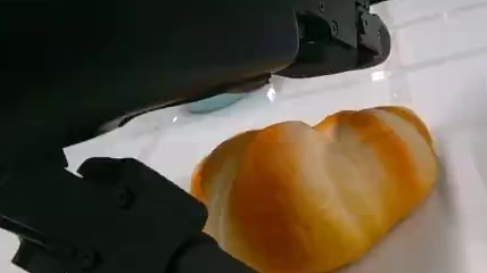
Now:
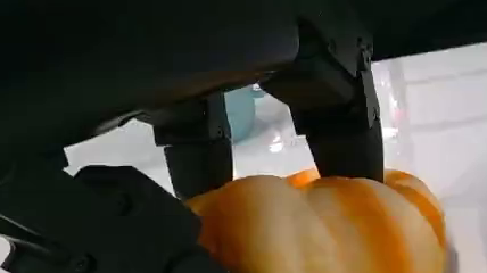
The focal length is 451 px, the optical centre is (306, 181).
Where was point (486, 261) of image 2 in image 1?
[480, 175]
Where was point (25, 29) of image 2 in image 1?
on the gripper
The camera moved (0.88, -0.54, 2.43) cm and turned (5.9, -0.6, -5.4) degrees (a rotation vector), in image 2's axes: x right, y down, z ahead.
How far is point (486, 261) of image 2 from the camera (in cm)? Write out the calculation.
Match in image 1: (480, 175)
Lens distortion: small
Without the rotation = (480, 175) rotated by (-5.9, 0.6, 5.4) degrees = (484, 238)
Shift in y = 238 - 261 = -23 px
Pixels from centre = 238 - 181 = 57 px
Depth = (focal length × move down - pixels from centre × move ahead) / shift = (451 × (-0.54) - 57 × 2.43) / (-23) = (-243.54 - 138.51) / (-23) = -382.05 / (-23) = 16.6 cm
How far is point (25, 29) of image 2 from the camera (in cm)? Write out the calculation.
Match in image 1: it moves with the camera, so can't triangulate
Depth by eye ≈ 5.3 cm
